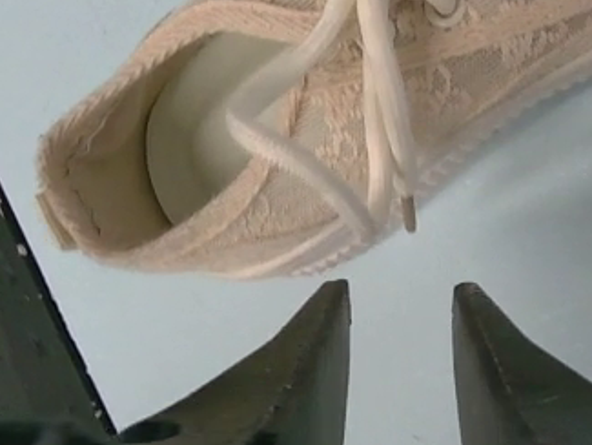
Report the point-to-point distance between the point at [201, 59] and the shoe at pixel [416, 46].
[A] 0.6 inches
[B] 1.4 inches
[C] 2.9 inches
C
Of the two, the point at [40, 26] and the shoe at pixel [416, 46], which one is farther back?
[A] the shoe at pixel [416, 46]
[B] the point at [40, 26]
B
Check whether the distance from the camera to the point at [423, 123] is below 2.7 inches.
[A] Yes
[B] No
B
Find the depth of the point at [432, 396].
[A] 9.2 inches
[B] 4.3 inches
A
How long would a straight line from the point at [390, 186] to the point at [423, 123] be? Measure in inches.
0.6 inches
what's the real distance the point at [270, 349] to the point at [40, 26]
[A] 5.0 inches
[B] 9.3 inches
B
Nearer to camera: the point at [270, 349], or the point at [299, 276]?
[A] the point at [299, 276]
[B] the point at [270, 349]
B
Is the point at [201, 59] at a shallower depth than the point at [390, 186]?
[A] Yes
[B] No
B
